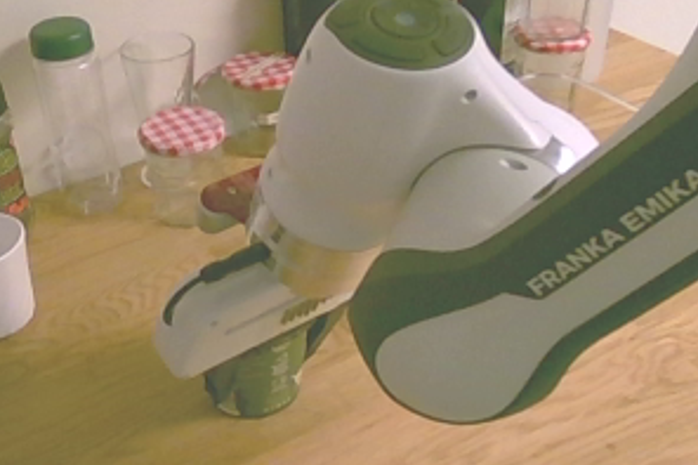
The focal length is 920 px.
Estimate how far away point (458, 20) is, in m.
0.443
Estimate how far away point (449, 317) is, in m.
0.394
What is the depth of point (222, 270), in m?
0.533
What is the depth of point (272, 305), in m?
0.583
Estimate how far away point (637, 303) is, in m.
0.359
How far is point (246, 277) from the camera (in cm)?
55.3
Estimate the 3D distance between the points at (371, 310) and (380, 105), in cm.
9.7
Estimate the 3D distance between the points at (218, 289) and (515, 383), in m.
0.198
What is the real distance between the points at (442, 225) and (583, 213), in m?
0.087
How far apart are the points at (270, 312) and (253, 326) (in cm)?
1.4
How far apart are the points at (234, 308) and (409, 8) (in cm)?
19.8
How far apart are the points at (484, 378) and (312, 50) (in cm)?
17.9
